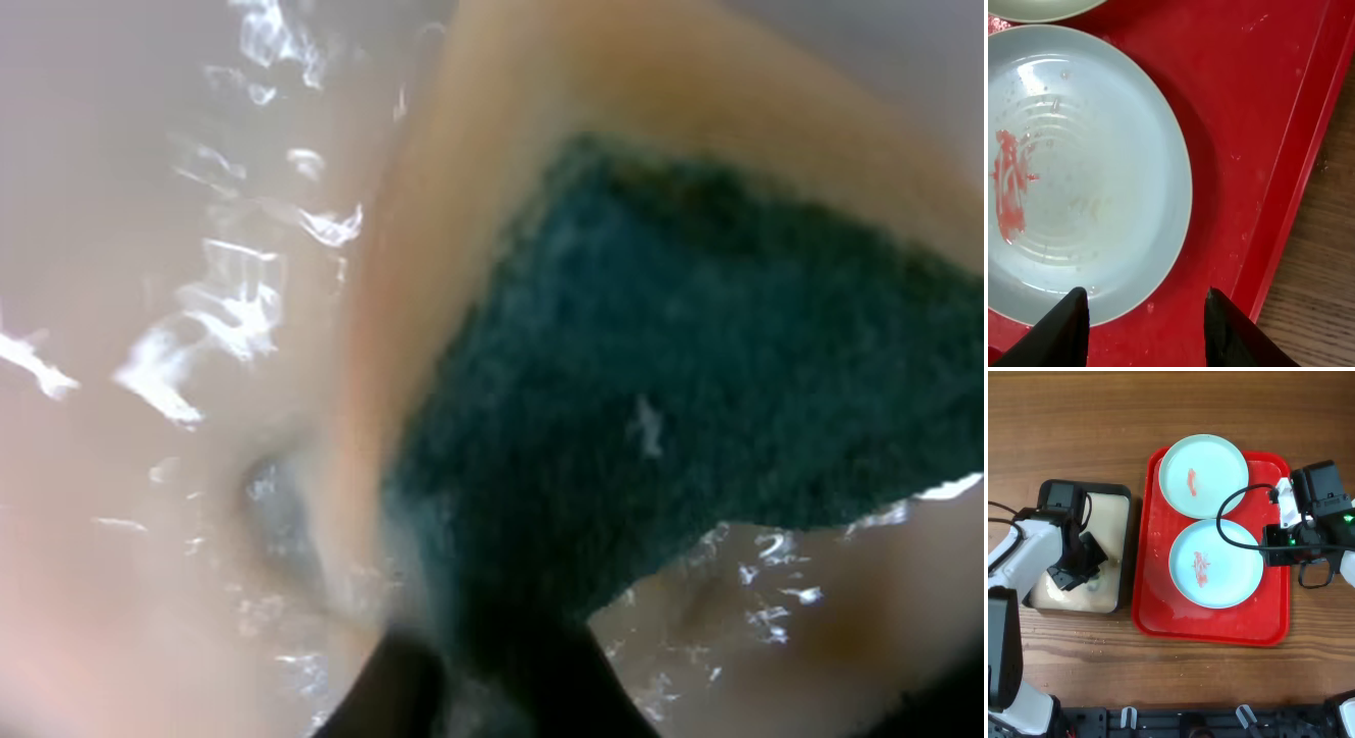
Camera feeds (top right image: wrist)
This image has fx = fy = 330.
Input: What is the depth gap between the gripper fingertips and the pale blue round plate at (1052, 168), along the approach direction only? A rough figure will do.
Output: roughly 5 inches
